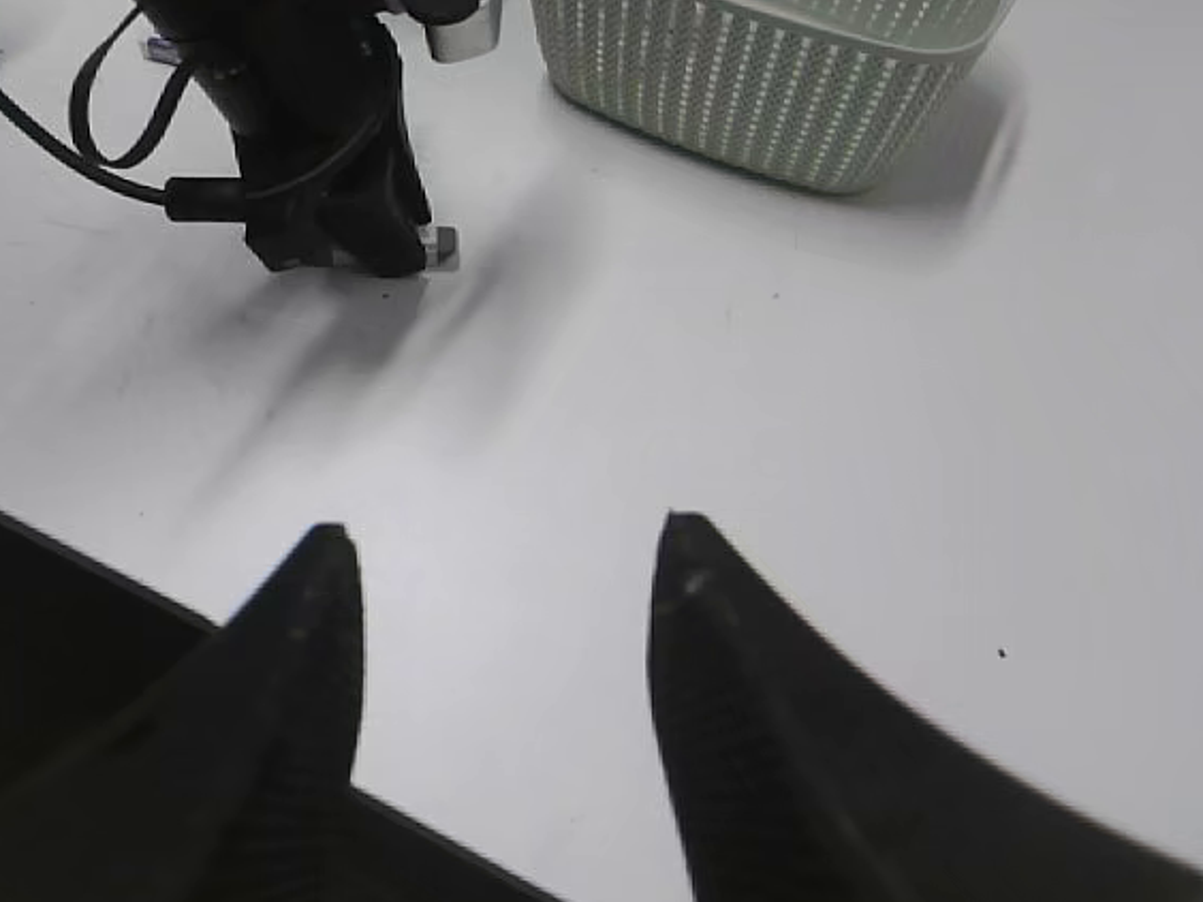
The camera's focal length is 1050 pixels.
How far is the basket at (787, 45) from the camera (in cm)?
45.1
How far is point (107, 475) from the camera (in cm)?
38.1
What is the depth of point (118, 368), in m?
0.409
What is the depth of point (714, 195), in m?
0.475
